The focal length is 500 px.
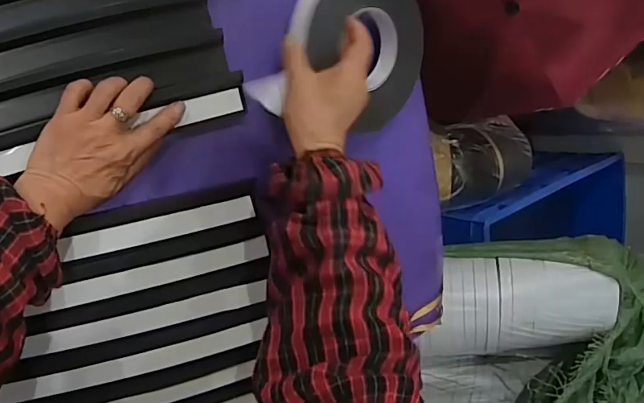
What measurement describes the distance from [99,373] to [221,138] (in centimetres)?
24.1

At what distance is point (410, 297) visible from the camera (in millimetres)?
579

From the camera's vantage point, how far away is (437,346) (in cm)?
81.9

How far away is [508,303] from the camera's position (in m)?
0.780

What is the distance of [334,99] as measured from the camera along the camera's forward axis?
0.384 metres

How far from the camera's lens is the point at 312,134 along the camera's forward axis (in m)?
0.387

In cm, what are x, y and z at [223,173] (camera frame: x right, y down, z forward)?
(-8.8, -2.5, 43.7)

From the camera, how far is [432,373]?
40.01 inches

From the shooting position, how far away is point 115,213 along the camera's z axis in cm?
39.4

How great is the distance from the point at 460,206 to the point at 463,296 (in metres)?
0.379

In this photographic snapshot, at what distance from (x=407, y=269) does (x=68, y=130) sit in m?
0.398

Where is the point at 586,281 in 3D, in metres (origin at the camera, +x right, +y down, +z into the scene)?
(0.463, 0.132, 0.752)

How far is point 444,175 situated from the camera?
1.123 m

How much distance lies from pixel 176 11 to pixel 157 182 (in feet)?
0.498

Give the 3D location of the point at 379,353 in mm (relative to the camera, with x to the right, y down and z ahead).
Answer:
(45, 107, 344)

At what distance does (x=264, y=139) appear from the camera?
18.01 inches
